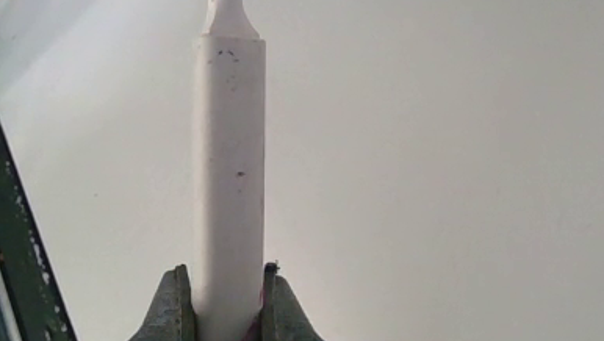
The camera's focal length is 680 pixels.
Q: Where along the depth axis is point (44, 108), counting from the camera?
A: 567 millimeters.
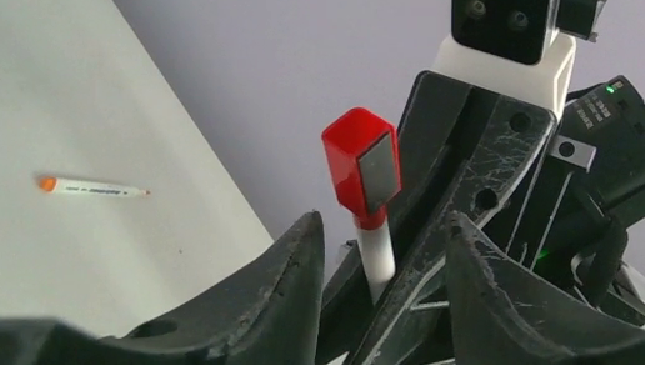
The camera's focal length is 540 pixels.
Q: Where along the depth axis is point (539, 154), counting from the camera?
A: 188 millimeters.
